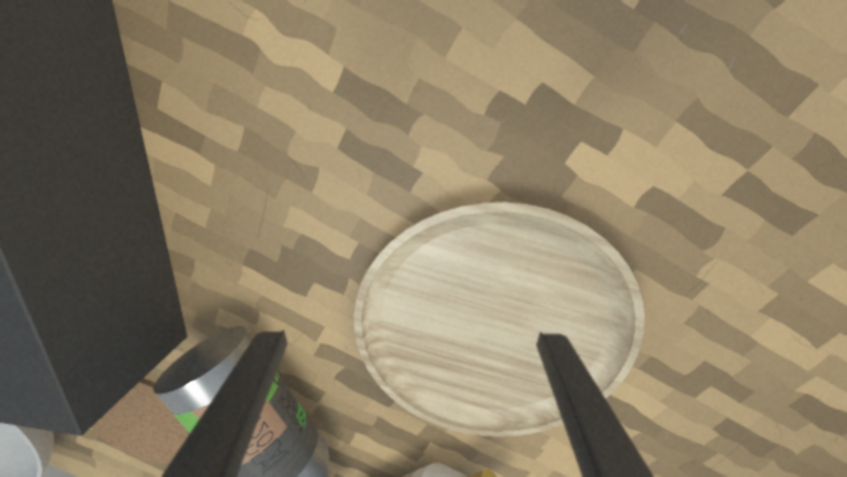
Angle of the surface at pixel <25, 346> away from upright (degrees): 90 degrees
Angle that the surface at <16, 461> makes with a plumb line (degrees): 42 degrees
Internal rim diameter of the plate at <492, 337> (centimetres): 14.9 cm
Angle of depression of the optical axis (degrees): 66 degrees
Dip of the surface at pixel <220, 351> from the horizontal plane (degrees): 90 degrees
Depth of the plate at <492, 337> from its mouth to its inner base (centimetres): 0.9 cm
